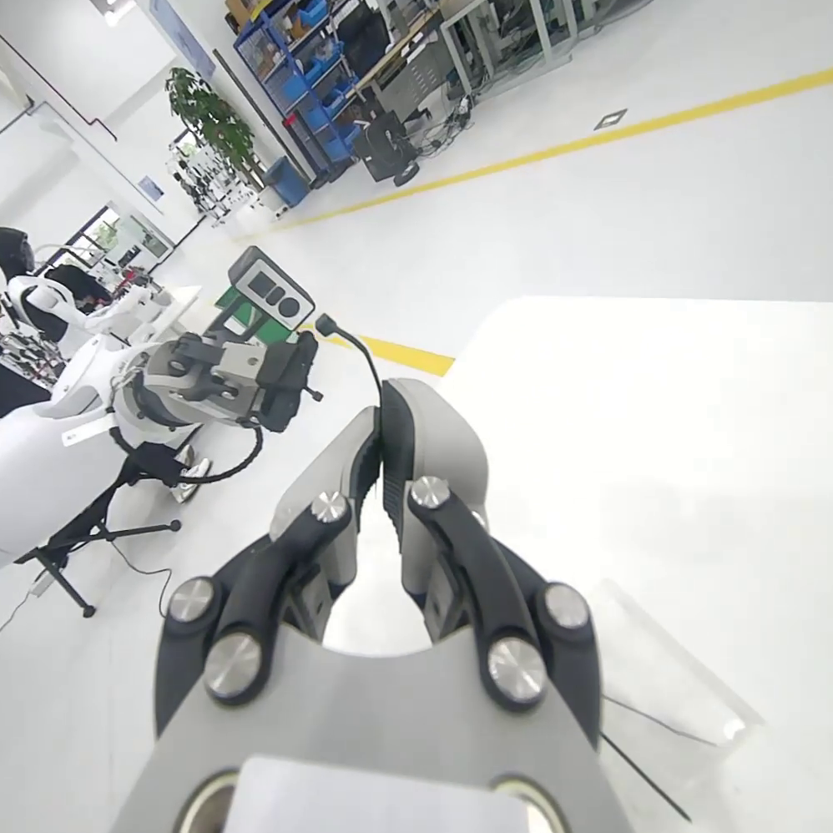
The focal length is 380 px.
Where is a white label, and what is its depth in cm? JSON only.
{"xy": [296, 815], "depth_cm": 4.3}
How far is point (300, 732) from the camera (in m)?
0.051
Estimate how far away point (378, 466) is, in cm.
11.7
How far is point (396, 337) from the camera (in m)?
1.937
